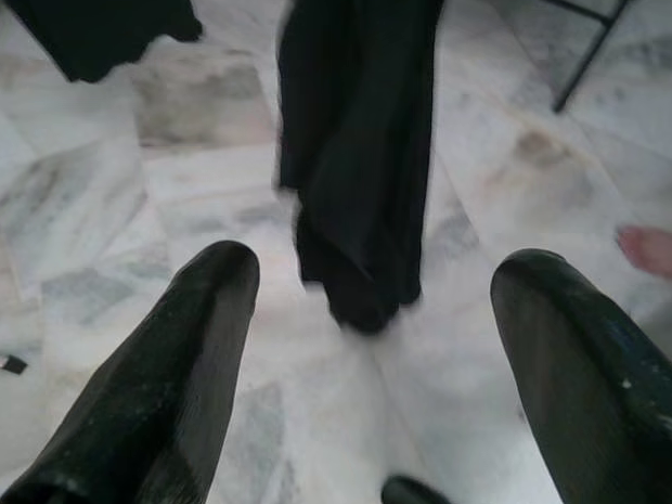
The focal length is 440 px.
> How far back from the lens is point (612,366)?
6.0 cm
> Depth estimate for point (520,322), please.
8.7 cm
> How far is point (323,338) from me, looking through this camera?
77.9 cm
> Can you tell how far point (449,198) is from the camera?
90.0 cm
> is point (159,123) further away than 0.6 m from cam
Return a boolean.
true
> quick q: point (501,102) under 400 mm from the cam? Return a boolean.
false
